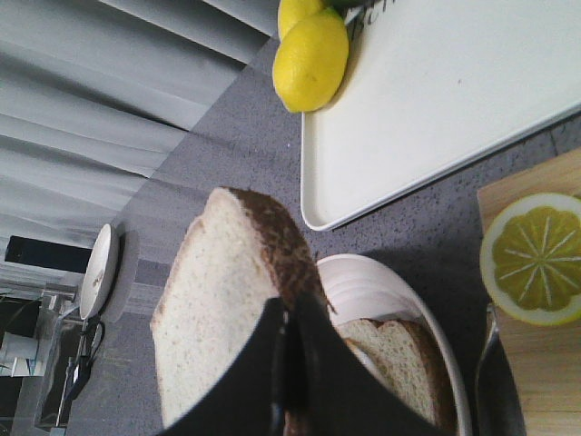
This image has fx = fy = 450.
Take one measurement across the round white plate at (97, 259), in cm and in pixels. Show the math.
Actual span ≈ 20.3 cm
Opposite edges: (86, 318), (113, 228)
Span in pixels = √((113 − 86)² + (318 − 228)²) = 94 px
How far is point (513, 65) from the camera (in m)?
0.258
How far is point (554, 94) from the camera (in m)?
0.231
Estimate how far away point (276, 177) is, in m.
0.473
